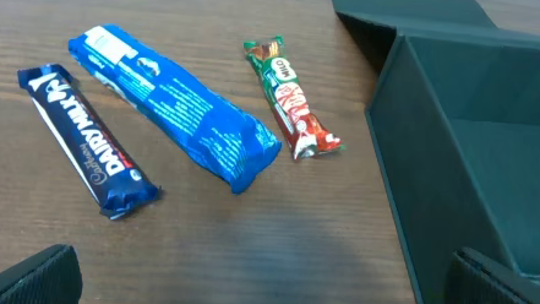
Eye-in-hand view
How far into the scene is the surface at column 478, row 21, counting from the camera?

Around 48 cm.

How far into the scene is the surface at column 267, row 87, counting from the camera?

Around 32 cm.

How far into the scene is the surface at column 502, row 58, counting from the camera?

Around 30 cm.

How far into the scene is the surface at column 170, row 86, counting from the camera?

Around 27 cm.

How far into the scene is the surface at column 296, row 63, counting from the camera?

Around 37 cm.

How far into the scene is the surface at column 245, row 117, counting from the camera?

Around 27 cm.

